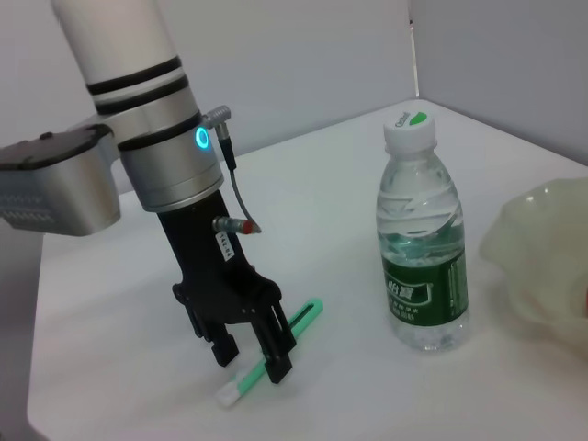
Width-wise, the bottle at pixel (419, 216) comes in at 5.6 centimeters.
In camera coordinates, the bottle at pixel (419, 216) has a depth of 36.3 centimeters.
